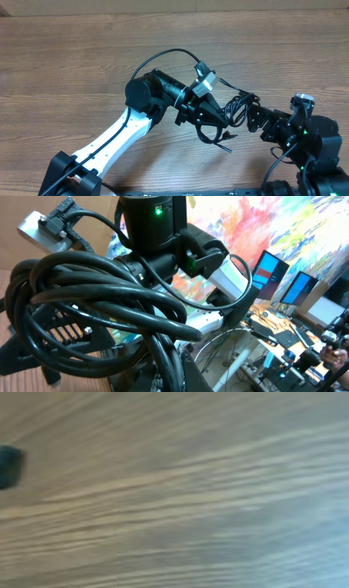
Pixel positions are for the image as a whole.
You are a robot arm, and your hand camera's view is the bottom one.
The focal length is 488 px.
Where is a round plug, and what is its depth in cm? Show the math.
Location: (2, 467)
Opposite edges: (3, 446), (3, 490)
Size in pixels = 490 − 446 = 44 px
Real size ≈ 4.9 cm
Distance from the camera = focal length × real size / size in pixels = 488 × 4.9 / 44 = 54.3 cm
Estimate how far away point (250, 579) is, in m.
0.344
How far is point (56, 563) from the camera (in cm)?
43.6
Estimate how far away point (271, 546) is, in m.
0.346
